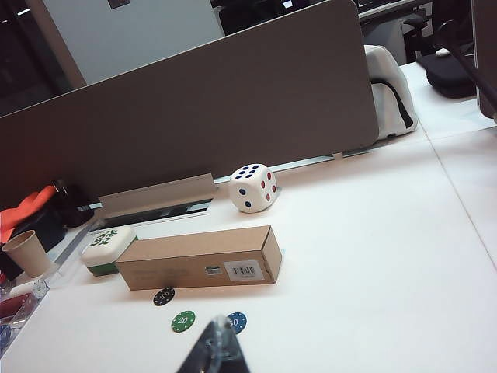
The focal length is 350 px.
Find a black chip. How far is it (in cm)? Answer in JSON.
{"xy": [165, 295], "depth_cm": 61.5}
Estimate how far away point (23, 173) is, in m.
1.062
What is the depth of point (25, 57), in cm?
236.5
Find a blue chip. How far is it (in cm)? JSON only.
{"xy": [237, 318], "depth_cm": 51.4}
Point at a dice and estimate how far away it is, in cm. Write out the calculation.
Position in the image: (252, 183)
Edge pixels: (253, 164), (253, 212)
Apparent span = 212 - 164 = 48 px
True span ≈ 10.6 cm
Depth = focal length × true span / apparent span = 350 × 10.6 / 48 = 77.3 cm
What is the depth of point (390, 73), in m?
0.805
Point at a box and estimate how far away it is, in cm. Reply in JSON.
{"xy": [235, 256], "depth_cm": 54.8}
